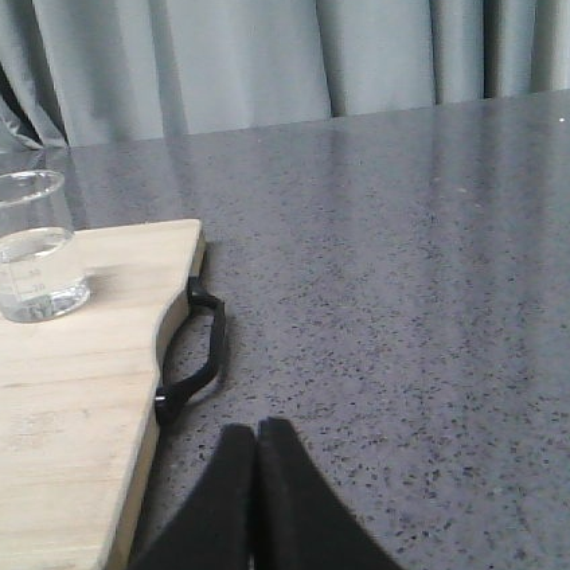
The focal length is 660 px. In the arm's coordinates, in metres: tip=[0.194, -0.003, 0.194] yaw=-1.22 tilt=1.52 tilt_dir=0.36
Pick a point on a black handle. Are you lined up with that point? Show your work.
Black handle: pixel (198, 352)
Where the gripper would land if lowered vertically: below the image
Error right in the image ≈ -0.042 m
Error up in the image ≈ 0.179 m
Image right, in the arm's axes = (cos(yaw), sin(yaw)) = (cos(-1.22), sin(-1.22)) = (0.344, -0.939)
Image up, in the arm's axes = (-sin(yaw), cos(yaw)) = (0.939, 0.344)
Move = error right × image right + error up × image up = -0.042 × (0.344, -0.939) + 0.179 × (0.939, 0.344) = (0.154, 0.101) m
Target = tip + move = (0.194, -0.003) + (0.154, 0.101) = (0.348, 0.098) m
Distance to move = √(0.154² + 0.101²) = 0.184 m
Lined up (within 0.02 m)? 0.184 ≥ 0.02, so no
